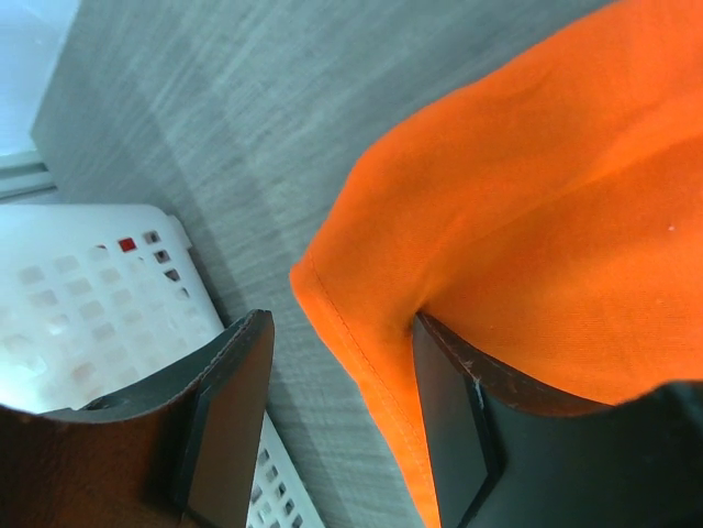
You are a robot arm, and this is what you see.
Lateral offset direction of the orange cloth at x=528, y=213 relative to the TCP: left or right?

right

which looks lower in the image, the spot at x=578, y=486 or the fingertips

the spot at x=578, y=486

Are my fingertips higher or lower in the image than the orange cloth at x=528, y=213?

lower

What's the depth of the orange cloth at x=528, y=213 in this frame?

11.3 centimeters

